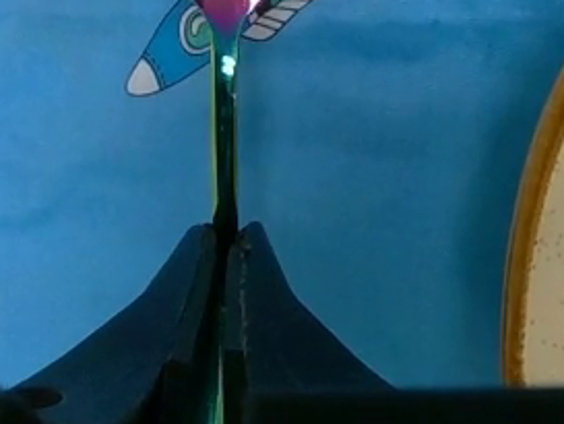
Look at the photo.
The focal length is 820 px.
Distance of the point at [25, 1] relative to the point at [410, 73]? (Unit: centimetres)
9.1 centimetres

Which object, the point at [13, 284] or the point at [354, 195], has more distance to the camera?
the point at [13, 284]

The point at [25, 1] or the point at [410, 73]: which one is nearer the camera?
the point at [410, 73]

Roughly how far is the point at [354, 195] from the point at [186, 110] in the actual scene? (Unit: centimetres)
4.0 centimetres

